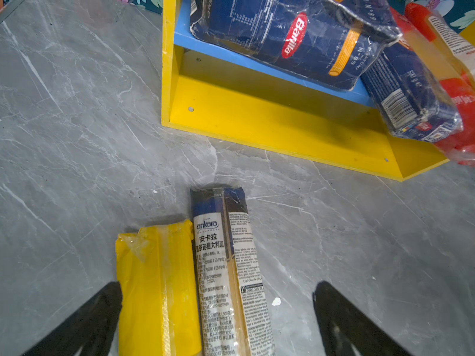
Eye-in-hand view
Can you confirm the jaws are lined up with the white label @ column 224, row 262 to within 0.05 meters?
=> no
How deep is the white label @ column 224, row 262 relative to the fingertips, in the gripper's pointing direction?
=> 10.6 centimeters
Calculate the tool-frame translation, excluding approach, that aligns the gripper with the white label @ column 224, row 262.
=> right by 0.7 centimeters / down by 9.7 centimeters
